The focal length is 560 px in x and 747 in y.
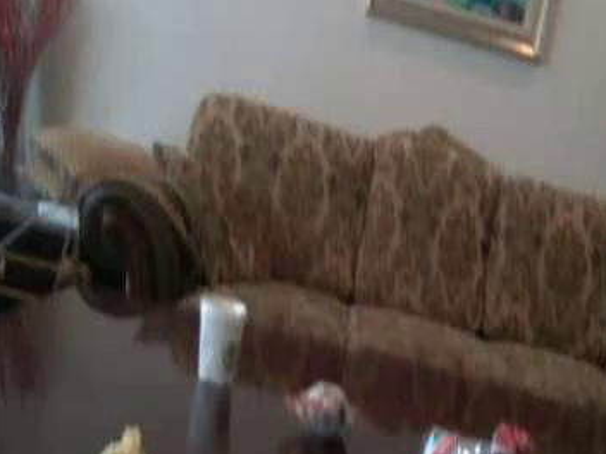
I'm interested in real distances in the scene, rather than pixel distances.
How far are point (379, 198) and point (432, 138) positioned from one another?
1.115ft

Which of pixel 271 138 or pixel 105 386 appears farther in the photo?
pixel 271 138

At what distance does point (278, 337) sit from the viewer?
1234 mm

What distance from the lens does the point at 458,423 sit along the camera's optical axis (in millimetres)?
975

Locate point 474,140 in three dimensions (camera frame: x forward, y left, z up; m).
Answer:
(2.605, -0.801, 0.306)

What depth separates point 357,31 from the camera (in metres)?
2.64

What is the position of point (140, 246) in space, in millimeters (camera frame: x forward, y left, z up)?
(1801, 500, -49)

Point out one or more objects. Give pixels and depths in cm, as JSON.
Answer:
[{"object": "cup", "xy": [219, 339], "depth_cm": 90.6}]

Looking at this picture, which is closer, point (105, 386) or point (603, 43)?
point (105, 386)

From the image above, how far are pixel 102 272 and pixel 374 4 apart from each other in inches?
59.71

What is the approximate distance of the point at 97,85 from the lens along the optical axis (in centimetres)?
274.8

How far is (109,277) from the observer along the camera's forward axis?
180.5cm

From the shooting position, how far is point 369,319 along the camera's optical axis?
199.3 centimetres

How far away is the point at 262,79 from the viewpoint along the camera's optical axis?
8.804 feet

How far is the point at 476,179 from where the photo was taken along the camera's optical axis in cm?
234.0

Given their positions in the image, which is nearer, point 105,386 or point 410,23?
point 105,386

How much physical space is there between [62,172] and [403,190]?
4.304 ft

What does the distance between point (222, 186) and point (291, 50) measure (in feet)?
2.59
